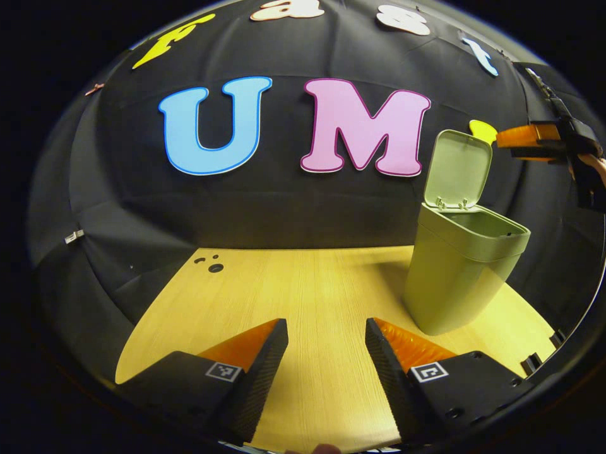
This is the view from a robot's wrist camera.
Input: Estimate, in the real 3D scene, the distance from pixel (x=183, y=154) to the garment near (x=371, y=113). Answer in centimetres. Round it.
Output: garment not found
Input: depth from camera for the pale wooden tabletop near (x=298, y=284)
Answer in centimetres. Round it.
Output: 53
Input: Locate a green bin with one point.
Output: (x=459, y=265)
